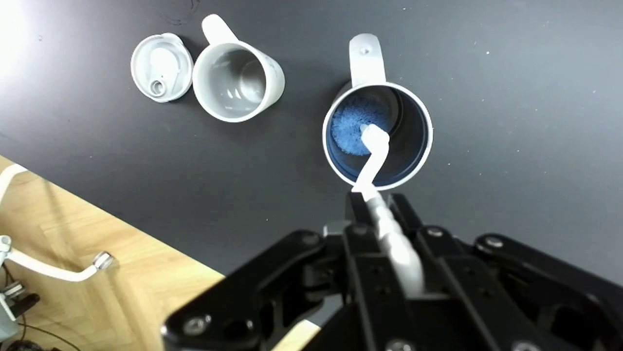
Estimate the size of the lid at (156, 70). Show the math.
True size ≈ 8.9 cm
Edges: (134, 82), (189, 54)
Size in the image = √((189 − 134)² + (82 − 54)²) = 62 px
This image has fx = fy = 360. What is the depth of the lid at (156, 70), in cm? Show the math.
Depth = focal length × true size / size in the image = 360 × 8.9 / 62 = 51.7 cm
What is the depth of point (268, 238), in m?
0.571
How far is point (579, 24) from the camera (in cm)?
44.2
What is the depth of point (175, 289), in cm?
151.8
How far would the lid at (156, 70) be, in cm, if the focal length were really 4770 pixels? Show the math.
Depth = focal length × true size / size in the image = 4770 × 8.9 / 62 = 684.7 cm
